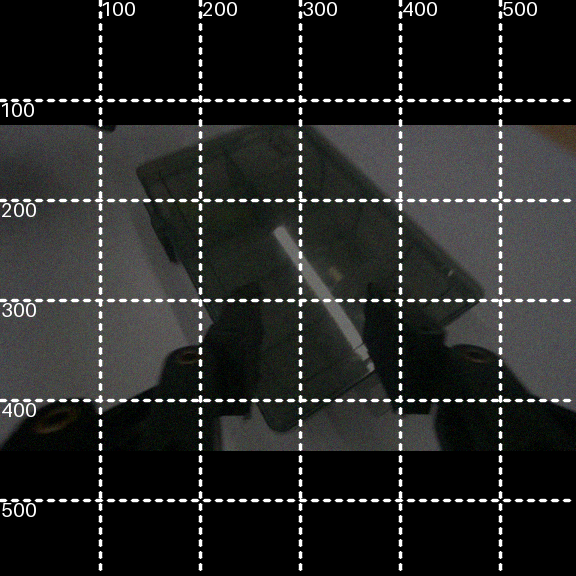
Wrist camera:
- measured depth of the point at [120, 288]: 0.22 meters.
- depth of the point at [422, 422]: 0.17 meters.
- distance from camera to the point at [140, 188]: 0.27 meters.
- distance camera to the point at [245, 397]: 0.07 meters.
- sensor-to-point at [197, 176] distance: 0.22 meters.
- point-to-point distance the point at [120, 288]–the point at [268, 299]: 0.11 meters.
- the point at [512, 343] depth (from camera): 0.19 meters.
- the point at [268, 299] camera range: 0.21 meters.
